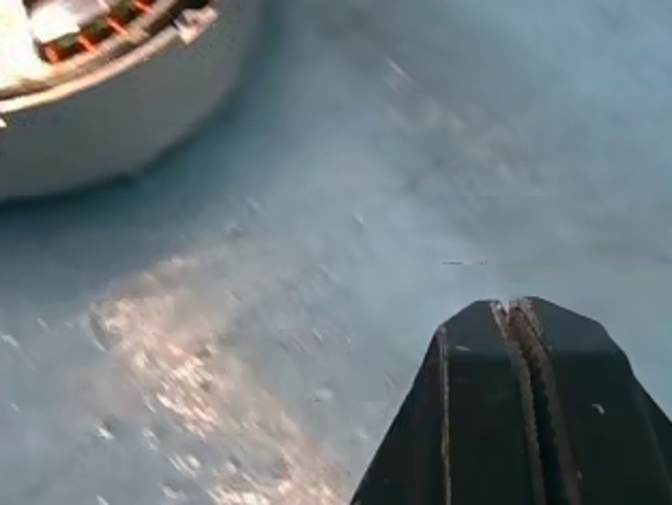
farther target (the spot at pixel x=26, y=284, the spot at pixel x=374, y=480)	The spot at pixel x=26, y=284
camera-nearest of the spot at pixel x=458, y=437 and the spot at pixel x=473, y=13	The spot at pixel x=458, y=437
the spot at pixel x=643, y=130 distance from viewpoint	6in
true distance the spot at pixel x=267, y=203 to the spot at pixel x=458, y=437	4in
